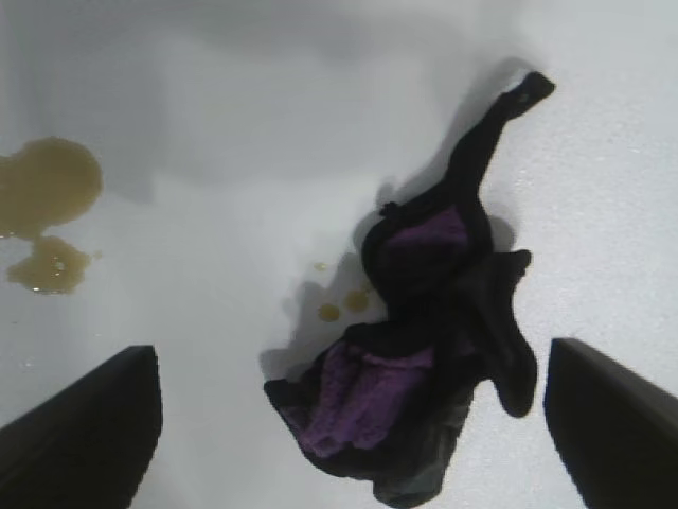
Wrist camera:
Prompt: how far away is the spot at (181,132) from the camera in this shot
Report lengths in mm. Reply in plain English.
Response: The spot at (181,132) appears at a camera distance of 188 mm.

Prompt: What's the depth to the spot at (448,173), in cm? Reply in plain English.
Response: Along the camera's viewing axis, the spot at (448,173) is 17.4 cm out.

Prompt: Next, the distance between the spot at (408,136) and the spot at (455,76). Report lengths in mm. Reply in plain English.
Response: Taking depth into account, the spot at (408,136) and the spot at (455,76) are 23 mm apart.

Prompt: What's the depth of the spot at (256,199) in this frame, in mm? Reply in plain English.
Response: In camera coordinates, the spot at (256,199) has a depth of 193 mm.

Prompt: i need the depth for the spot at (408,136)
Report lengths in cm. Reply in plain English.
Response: Looking through the camera, the spot at (408,136) is about 18.1 cm away.

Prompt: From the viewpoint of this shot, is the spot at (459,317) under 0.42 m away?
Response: Yes.

